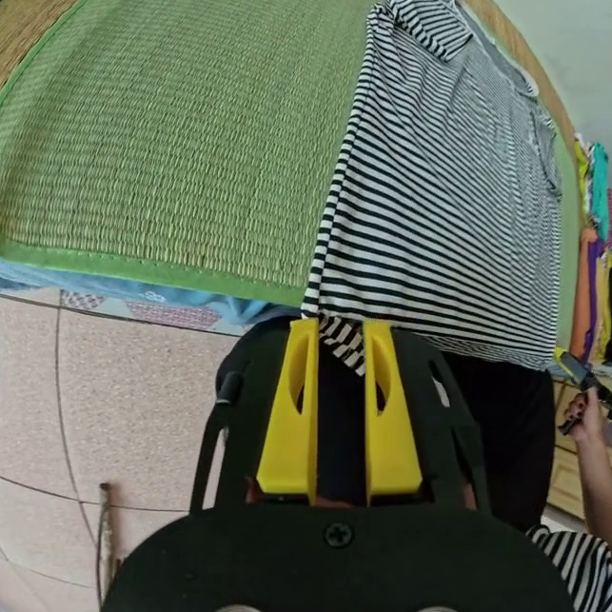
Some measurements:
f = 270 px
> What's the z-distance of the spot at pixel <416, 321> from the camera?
About 227 mm.
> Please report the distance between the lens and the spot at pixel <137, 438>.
Depth: 598 mm.
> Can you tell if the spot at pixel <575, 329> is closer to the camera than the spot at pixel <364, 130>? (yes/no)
no
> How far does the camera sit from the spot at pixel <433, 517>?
Looks like 42 mm.
